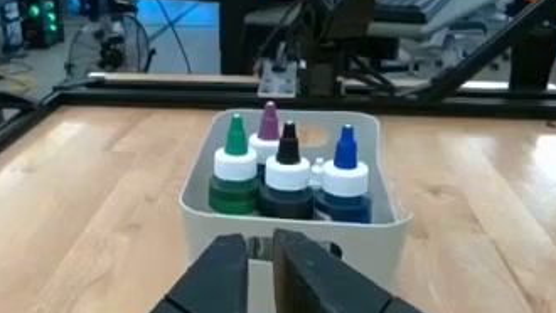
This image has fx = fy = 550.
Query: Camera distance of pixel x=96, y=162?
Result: The camera is 58.4 centimeters from pixel x=96, y=162.
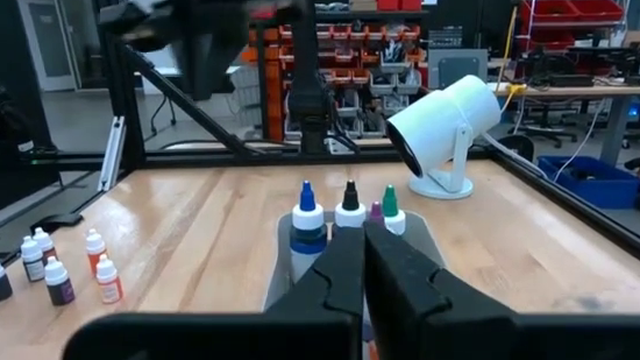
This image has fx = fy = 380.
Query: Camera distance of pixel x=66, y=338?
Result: The camera is 33.4 centimeters from pixel x=66, y=338.
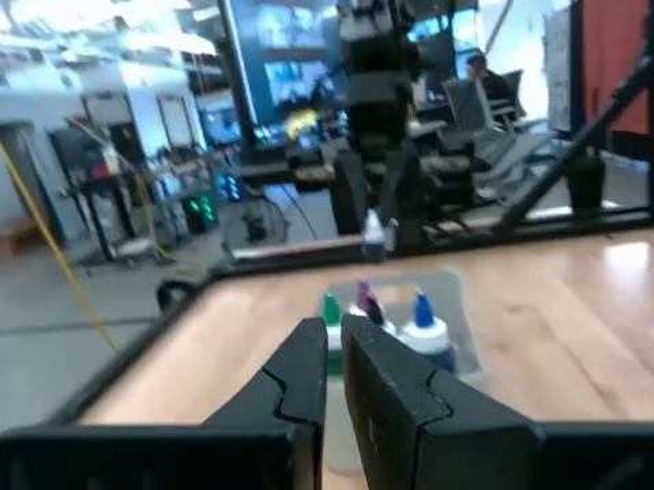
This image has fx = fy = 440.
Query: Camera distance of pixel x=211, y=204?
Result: The camera is 530.9 centimeters from pixel x=211, y=204.
